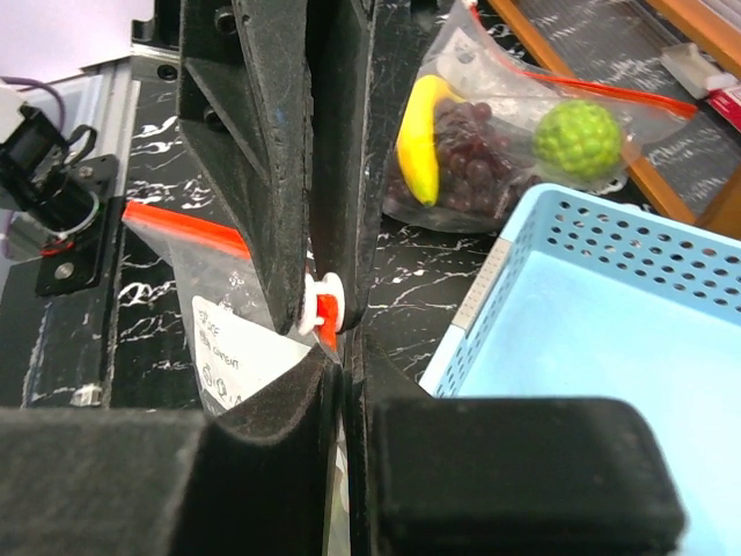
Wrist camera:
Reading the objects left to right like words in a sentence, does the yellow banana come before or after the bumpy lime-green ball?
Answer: before
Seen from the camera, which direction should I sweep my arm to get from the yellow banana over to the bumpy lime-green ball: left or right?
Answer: right
